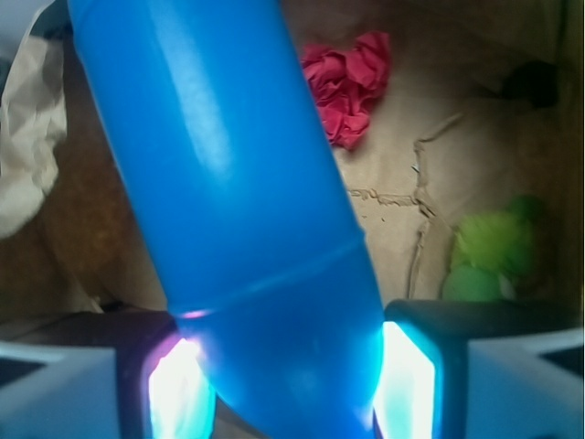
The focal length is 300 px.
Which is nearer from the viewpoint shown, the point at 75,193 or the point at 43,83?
the point at 43,83

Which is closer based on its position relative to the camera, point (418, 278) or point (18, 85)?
point (18, 85)

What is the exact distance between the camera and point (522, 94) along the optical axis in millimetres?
162

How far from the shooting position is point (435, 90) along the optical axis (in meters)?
0.179

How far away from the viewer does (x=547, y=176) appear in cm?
15.6

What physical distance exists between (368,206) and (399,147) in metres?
0.041

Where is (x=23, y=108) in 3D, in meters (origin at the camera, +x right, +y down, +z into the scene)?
(-0.092, -0.042, 0.099)

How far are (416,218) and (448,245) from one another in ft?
0.081

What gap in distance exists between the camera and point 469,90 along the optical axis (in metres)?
0.175

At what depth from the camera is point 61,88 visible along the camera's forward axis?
0.103m

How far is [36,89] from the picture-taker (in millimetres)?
98

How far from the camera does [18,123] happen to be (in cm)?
10.0

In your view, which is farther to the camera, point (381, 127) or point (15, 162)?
point (381, 127)

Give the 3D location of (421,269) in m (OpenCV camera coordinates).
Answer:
(0.086, 0.027, 0.178)

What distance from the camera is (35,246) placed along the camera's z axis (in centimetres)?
12.9

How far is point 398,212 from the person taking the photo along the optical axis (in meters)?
0.182

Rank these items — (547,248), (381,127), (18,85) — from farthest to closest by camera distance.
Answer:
(381,127), (547,248), (18,85)

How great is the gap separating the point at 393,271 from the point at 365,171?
0.063 m

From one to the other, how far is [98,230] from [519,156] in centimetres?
26.4

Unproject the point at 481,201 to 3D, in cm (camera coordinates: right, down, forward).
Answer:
(12.0, -1.3, 17.2)

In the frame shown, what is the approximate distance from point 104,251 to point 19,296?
0.085 metres

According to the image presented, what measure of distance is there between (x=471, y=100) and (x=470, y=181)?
50mm

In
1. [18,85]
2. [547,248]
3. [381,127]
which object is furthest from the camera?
[381,127]
